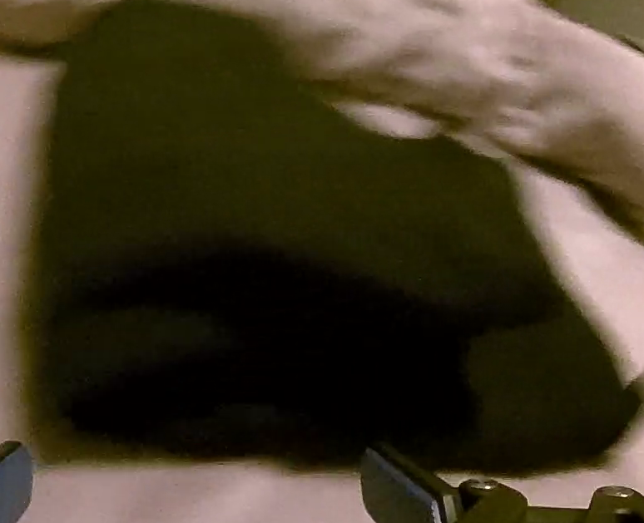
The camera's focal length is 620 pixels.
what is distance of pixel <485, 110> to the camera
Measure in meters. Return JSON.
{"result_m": 0.661}

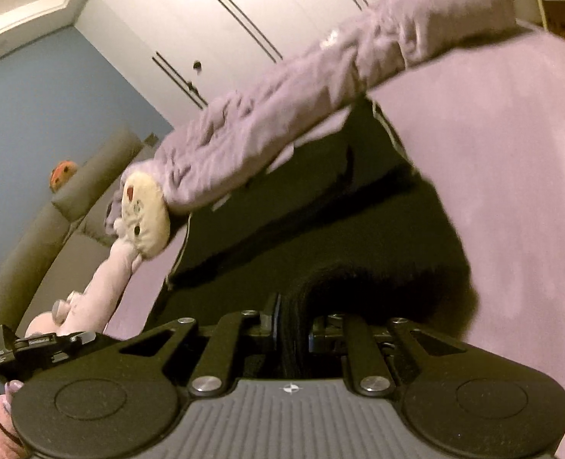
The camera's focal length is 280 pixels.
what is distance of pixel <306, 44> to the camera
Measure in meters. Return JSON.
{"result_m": 1.812}

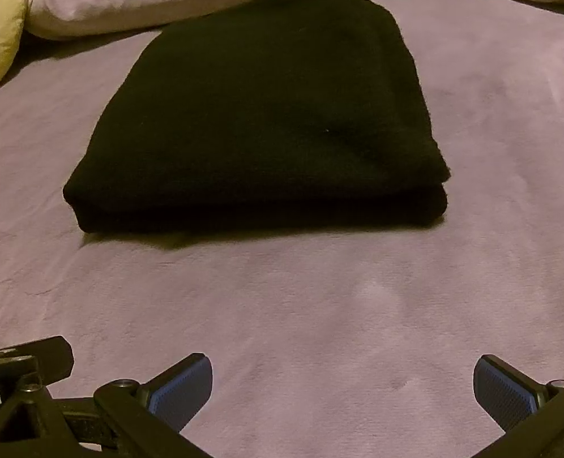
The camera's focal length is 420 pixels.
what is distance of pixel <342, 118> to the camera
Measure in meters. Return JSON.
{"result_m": 0.281}

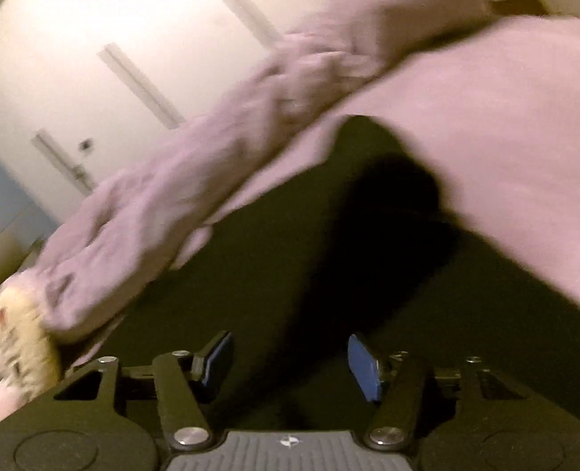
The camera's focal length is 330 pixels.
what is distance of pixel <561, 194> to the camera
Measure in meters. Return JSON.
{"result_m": 0.151}

